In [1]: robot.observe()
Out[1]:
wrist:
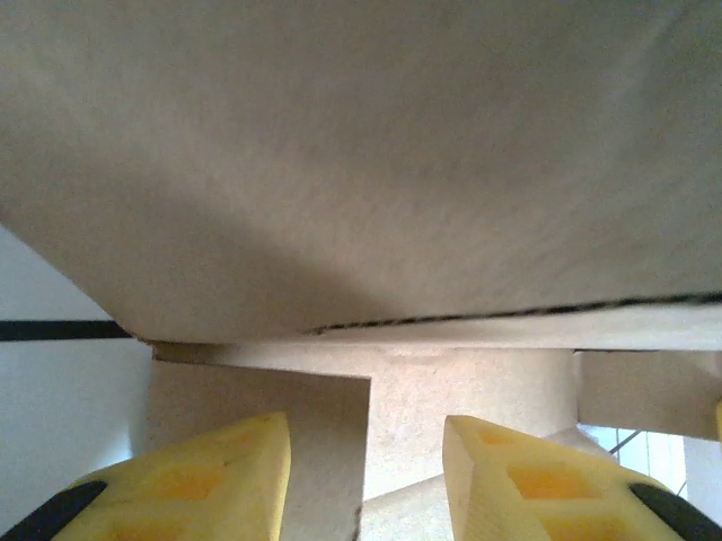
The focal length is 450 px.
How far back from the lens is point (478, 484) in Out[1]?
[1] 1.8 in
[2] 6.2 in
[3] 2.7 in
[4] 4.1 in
3

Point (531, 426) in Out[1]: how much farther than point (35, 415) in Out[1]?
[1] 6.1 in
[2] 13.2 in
1

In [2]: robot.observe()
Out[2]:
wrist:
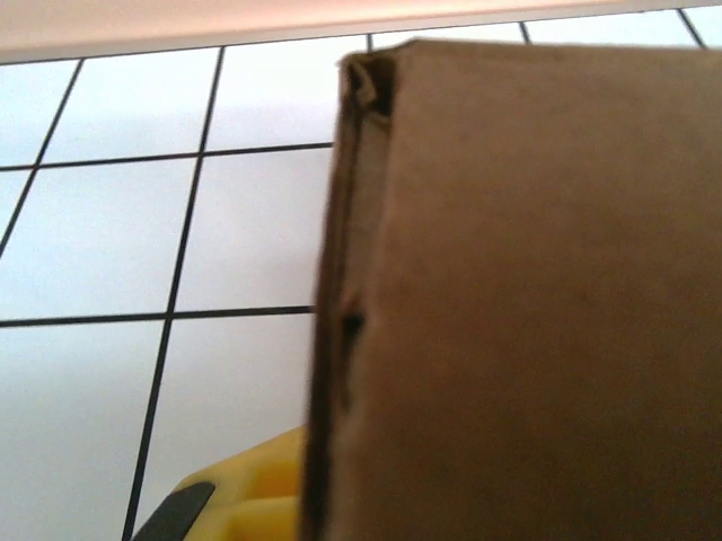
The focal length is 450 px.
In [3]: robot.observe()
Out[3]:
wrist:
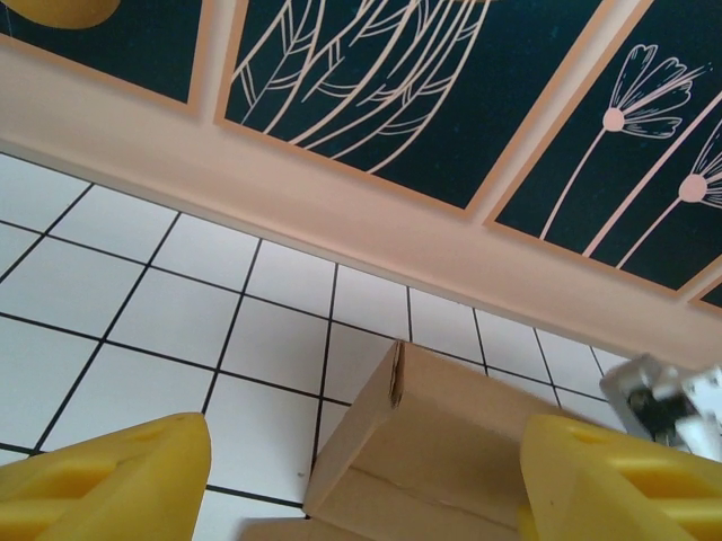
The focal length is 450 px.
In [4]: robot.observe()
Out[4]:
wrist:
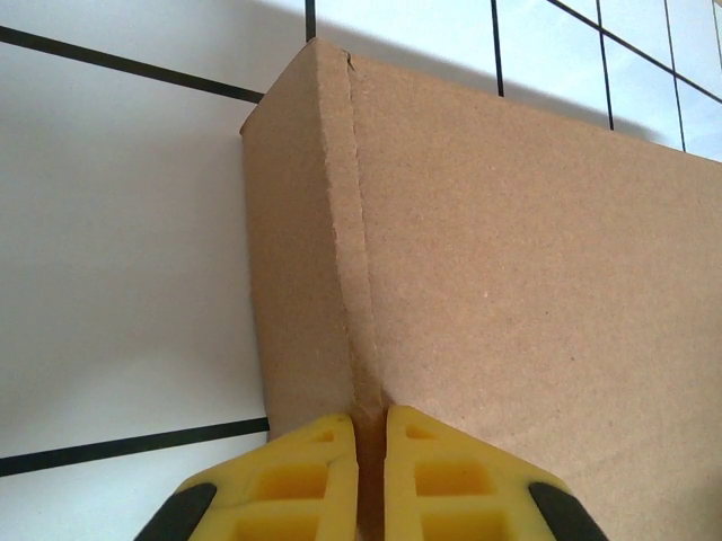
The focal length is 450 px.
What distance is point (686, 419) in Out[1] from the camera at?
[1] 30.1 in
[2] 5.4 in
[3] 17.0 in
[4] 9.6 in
4

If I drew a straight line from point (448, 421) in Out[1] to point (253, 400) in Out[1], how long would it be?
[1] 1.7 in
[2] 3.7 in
1

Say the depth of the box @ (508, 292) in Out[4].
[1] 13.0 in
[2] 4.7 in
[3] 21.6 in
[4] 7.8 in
2

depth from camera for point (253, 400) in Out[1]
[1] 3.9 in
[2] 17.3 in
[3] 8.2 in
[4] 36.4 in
1

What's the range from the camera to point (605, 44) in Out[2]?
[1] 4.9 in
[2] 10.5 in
2

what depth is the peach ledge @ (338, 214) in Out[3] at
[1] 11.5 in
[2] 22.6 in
2

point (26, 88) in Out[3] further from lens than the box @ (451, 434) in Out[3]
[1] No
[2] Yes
2

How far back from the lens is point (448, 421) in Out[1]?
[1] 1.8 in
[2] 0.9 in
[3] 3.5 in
3

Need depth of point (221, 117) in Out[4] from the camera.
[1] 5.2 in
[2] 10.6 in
1

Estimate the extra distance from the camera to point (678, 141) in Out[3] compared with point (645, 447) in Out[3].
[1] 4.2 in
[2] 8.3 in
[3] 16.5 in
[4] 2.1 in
3

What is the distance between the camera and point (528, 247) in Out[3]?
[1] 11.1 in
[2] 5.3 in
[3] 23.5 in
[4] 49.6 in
3

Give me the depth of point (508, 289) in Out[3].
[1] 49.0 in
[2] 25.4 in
2

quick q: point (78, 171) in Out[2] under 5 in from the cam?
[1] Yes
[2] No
2

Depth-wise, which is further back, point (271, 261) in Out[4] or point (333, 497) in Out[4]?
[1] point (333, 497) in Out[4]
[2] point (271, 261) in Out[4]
2

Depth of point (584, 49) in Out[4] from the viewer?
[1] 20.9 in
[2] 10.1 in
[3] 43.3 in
2

